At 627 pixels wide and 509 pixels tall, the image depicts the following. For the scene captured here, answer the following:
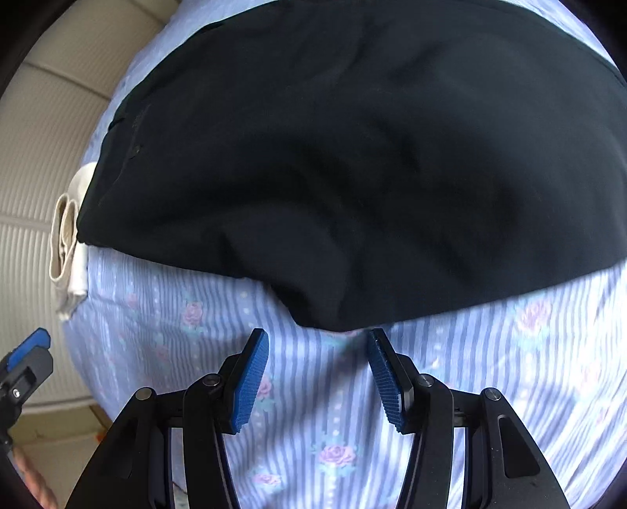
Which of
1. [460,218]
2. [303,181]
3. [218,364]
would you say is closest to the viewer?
[460,218]

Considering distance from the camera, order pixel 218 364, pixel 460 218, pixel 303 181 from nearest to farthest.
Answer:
1. pixel 460 218
2. pixel 303 181
3. pixel 218 364

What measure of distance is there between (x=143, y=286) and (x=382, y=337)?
208 millimetres

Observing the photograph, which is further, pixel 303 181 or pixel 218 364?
pixel 218 364

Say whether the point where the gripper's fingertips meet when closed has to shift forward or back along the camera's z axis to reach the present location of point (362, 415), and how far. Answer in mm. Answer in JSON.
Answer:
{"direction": "back", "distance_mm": 22}

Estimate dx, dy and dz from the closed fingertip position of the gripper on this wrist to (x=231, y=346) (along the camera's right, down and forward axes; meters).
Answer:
(-0.053, 0.010, 0.009)

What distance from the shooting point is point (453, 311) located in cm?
9.1

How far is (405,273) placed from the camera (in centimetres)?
9.4

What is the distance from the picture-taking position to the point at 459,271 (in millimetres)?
86

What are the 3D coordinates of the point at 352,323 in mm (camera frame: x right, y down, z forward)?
(16, 24, 106)

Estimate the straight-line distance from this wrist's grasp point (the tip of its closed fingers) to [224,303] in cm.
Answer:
6.0

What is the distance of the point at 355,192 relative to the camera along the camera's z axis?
0.323ft

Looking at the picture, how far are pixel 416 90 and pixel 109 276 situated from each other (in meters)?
0.34

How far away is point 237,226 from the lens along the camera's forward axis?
0.11 m

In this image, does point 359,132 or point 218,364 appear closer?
point 359,132

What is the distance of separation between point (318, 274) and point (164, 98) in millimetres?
247

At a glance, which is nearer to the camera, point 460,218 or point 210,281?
point 460,218

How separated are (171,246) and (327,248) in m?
0.10

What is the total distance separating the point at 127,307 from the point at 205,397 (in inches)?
8.42

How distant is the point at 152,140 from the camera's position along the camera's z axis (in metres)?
0.16

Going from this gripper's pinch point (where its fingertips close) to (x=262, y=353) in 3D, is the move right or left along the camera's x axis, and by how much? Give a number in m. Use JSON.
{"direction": "left", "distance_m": 0.027}

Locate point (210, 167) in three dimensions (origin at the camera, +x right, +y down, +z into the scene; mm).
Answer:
(-56, -55, 112)

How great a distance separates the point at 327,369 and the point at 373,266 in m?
0.06

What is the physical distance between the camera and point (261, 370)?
106mm

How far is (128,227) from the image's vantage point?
14.7 cm

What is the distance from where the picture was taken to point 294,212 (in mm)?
105

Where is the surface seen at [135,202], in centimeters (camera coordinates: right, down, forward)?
(-13.6, -5.1, 13.9)
